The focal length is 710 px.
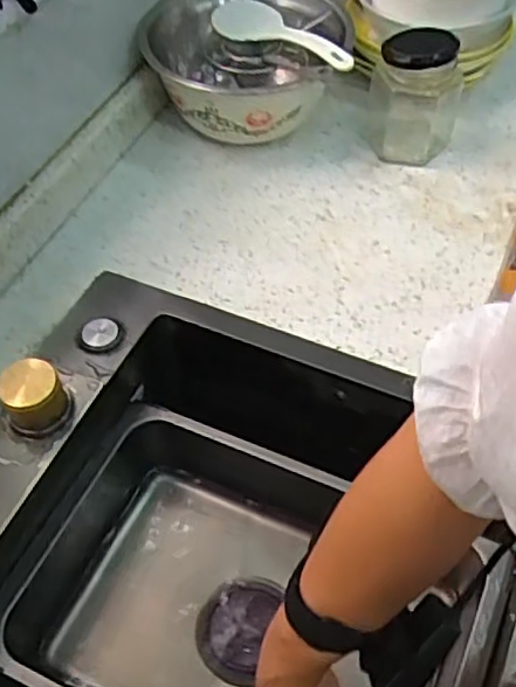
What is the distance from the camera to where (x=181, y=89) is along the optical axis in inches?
27.58

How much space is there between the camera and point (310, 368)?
1.964 ft

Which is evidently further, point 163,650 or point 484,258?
point 484,258

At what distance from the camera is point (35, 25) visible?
1.979 ft

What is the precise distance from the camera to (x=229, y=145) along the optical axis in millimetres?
768

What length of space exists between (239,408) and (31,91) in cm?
33.4

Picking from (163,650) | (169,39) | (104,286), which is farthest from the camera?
(169,39)

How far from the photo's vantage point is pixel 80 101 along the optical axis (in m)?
0.690

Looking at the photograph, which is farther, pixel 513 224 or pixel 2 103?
pixel 513 224

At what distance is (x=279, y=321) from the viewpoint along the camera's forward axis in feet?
2.045

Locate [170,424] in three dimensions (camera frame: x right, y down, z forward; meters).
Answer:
(-0.077, 0.072, 0.610)

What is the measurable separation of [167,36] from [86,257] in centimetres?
24.8

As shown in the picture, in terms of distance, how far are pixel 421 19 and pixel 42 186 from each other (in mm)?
419

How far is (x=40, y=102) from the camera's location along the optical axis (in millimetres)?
640

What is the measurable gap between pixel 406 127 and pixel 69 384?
1.531ft

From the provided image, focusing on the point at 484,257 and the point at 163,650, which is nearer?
the point at 163,650

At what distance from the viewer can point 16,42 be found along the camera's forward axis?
595 millimetres

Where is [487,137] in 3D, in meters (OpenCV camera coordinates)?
(0.242, -0.216, 0.783)

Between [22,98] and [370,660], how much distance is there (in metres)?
0.520

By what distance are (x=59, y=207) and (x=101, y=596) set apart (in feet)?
1.199

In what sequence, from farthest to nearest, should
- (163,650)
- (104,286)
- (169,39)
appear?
(169,39) → (104,286) → (163,650)

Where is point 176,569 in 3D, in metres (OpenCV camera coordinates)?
(-0.074, 0.204, 0.618)

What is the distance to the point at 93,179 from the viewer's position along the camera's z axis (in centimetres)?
72.1
